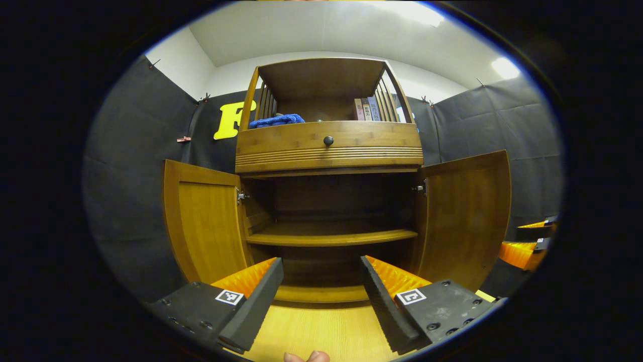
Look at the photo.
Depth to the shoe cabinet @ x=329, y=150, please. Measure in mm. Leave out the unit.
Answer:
429
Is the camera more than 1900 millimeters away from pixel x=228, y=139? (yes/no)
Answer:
no
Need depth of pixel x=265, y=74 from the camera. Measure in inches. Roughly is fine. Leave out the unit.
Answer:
22
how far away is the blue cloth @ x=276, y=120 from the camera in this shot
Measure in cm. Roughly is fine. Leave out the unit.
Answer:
49
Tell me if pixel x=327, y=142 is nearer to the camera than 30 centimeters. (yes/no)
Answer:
no
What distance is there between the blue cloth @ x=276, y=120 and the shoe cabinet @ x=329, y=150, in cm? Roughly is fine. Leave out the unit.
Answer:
23
